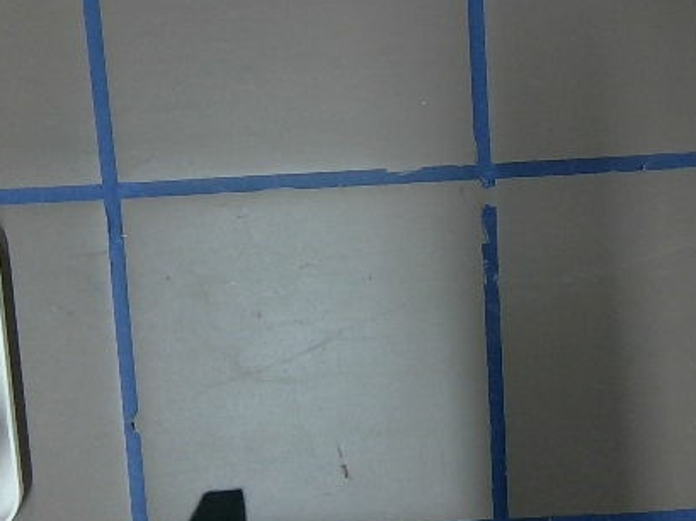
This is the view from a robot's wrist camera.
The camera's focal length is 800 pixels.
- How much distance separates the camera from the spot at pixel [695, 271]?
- 49.6 centimeters
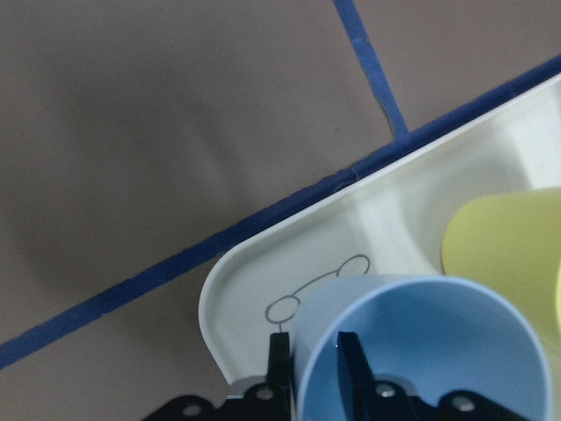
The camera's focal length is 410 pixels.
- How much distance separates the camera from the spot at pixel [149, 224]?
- 19.2 centimeters
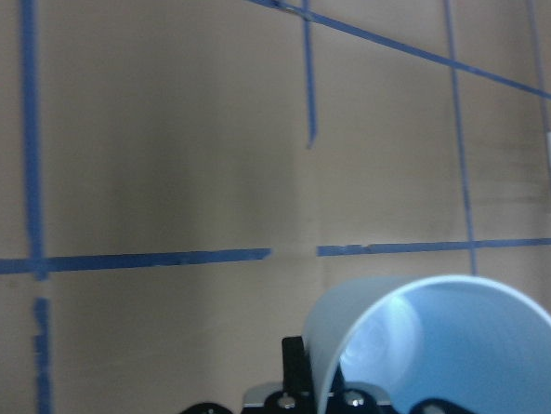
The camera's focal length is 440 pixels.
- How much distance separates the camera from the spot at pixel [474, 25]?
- 63.1 centimeters
